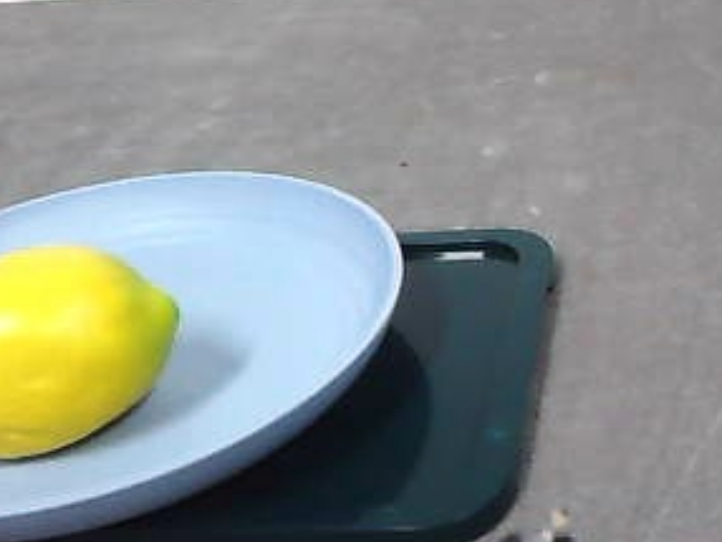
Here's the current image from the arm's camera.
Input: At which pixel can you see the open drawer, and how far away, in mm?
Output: not in this picture
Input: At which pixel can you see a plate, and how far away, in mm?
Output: (276, 283), 407 mm
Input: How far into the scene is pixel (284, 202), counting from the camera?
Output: around 430 mm
